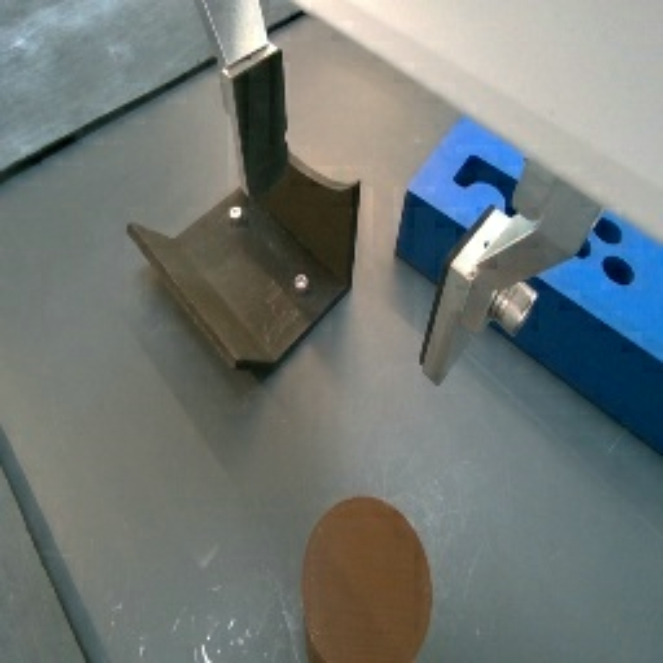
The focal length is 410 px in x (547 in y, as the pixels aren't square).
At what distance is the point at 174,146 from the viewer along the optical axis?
0.38 m

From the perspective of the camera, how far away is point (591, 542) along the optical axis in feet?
0.74

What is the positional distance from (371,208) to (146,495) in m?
0.23

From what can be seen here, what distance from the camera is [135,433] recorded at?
251mm

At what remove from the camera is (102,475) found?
0.24 metres

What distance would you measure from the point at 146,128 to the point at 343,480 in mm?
320

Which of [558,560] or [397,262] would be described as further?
[397,262]

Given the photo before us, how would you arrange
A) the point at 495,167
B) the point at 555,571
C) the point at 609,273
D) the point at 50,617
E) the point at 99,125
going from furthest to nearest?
1. the point at 99,125
2. the point at 495,167
3. the point at 609,273
4. the point at 555,571
5. the point at 50,617

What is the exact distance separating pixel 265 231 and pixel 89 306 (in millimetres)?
136

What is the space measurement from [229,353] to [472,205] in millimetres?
176

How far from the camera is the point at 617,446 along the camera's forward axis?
0.828ft

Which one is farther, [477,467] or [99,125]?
[99,125]

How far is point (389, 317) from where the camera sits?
0.29 meters

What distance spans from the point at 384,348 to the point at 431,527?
93mm

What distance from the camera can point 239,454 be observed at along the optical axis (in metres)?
0.25

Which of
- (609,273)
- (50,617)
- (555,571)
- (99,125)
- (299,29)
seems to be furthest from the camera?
(299,29)

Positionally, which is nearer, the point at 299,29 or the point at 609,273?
the point at 609,273

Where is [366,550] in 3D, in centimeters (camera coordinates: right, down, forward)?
(1.4, 5.3, 13.0)

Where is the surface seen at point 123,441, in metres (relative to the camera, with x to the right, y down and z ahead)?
(-0.125, 0.051, 0.249)

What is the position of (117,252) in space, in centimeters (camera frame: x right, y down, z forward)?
(-16.3, -4.7, 31.8)

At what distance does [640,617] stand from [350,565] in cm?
18.7

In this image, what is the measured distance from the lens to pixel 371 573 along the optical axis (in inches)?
5.00

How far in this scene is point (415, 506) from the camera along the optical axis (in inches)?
9.22
